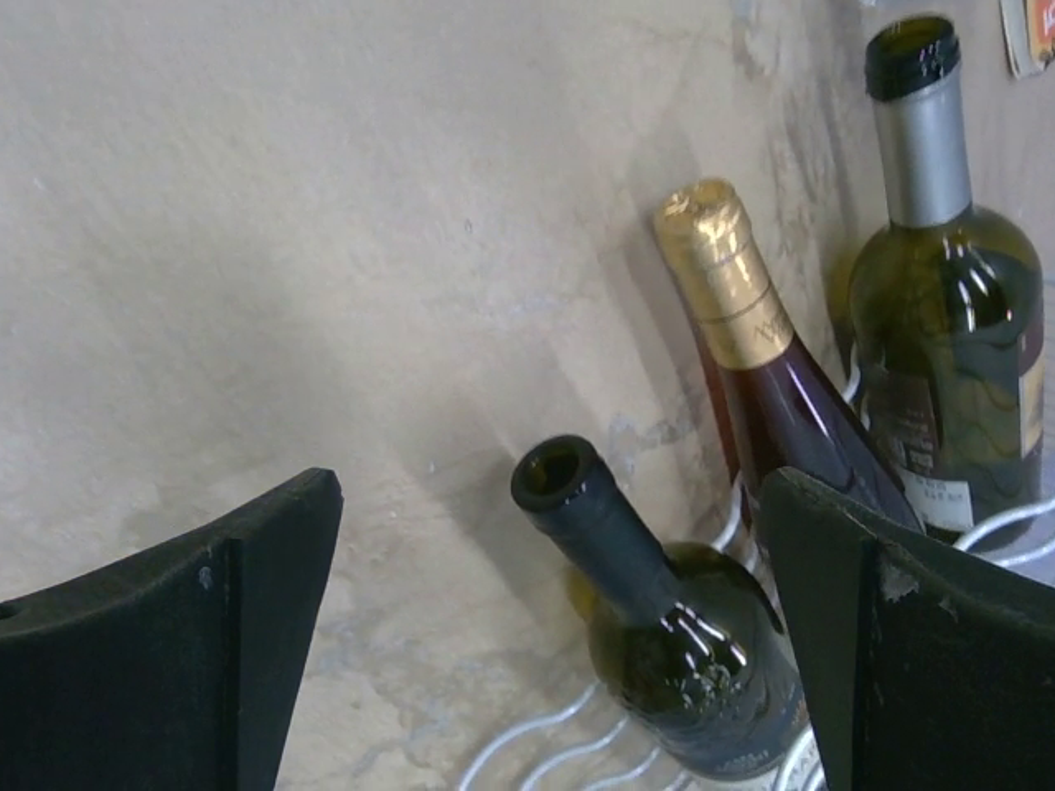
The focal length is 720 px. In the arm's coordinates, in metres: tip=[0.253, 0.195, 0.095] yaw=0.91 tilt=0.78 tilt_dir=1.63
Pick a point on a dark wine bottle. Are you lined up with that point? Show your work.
Dark wine bottle: pixel (798, 429)
Where the gripper would land, going straight down: (374, 362)
Gap right in the picture ≈ 0.142 m
Gap up in the picture ≈ -0.043 m
Picture right, in the arm's axes = (cos(yaw), sin(yaw)) = (cos(0.91), sin(0.91)) = (0.614, 0.790)
Picture up, in the arm's axes = (-sin(yaw), cos(yaw)) = (-0.790, 0.614)
Move = gap right * picture right + gap up * picture up = 0.142 * (0.614, 0.790) + (-0.043) * (-0.790, 0.614) = (0.121, 0.086) m
New position = tip + move = (0.253, 0.195) + (0.121, 0.086) = (0.374, 0.281) m
Distance to move = sqrt(0.121^2 + 0.086^2) = 0.148 m
Lined up (within 0.02 m)? 0.148 >= 0.02, so no
